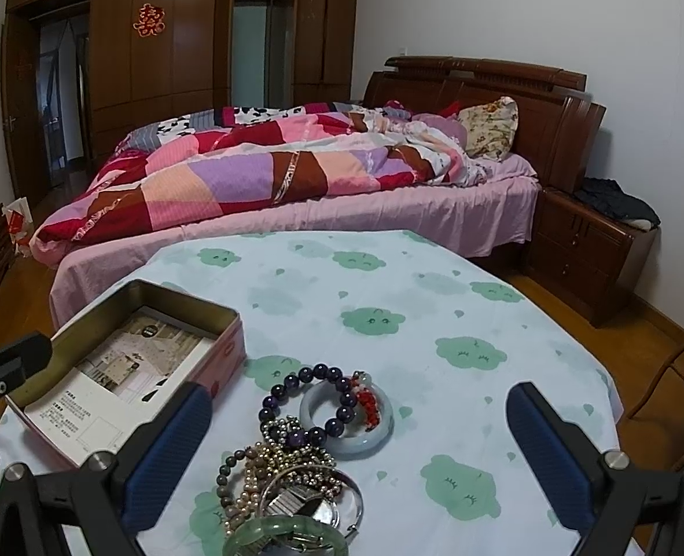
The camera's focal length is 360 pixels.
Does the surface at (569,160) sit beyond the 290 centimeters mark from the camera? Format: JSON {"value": false}
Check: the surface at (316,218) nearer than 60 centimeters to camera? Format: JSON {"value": false}
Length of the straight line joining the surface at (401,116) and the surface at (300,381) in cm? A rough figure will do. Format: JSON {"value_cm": 206}
